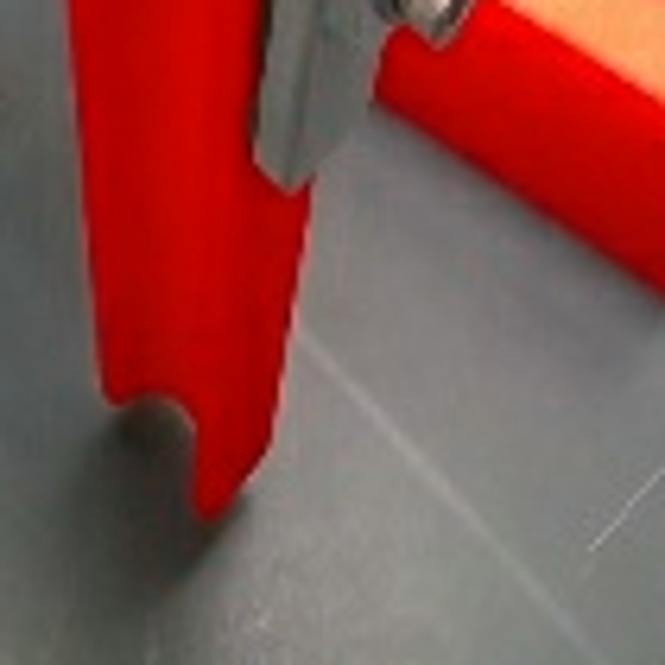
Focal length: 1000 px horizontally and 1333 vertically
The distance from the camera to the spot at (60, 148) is 285 mm.
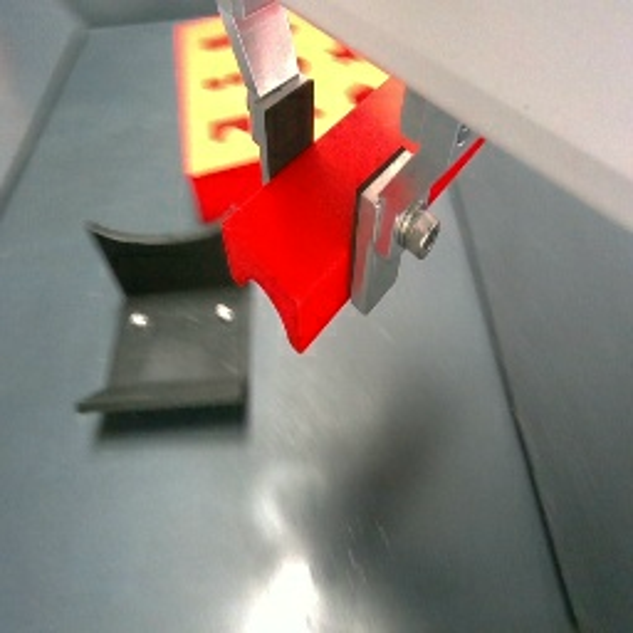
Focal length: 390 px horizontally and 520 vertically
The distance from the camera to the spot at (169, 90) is 516 mm.
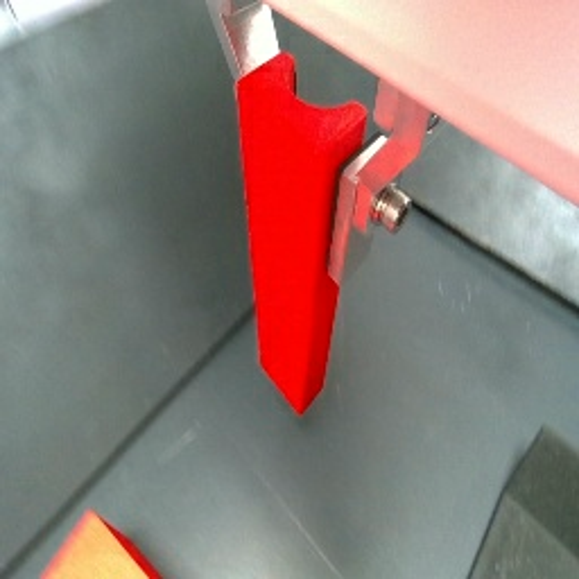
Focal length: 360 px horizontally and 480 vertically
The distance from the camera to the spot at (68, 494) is 236 mm.
